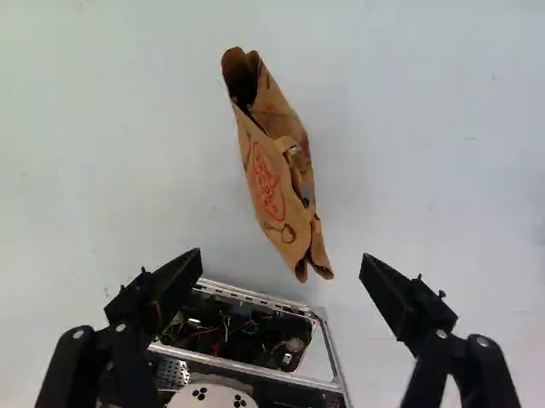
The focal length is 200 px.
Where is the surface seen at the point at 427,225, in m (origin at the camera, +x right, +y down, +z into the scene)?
(0.498, 0.039, 0.677)

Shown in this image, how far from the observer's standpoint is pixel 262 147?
35.4 centimetres

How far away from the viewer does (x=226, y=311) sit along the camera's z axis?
65.2cm

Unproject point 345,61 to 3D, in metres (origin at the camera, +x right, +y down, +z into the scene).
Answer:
(0.186, -0.428, 0.560)

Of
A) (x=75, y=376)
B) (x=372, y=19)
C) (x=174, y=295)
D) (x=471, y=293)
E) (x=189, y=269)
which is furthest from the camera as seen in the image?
(x=471, y=293)

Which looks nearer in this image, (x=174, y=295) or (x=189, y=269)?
(x=174, y=295)

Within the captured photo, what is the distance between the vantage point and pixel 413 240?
2.266 ft

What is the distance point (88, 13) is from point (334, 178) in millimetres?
843

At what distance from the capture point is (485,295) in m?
0.743

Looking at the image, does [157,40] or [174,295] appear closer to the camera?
[174,295]

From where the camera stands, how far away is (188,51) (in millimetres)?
557

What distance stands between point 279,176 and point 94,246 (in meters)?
0.755

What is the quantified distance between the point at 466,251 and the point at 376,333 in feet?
1.463

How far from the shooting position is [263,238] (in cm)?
69.1

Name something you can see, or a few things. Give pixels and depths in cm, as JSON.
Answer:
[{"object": "pale floor", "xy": [426, 171], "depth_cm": 63.2}, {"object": "brown paper grocery bag", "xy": [271, 178], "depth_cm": 40.5}]

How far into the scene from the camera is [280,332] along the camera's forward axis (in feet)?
2.082

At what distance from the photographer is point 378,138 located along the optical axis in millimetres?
610

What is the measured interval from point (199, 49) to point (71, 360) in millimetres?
714
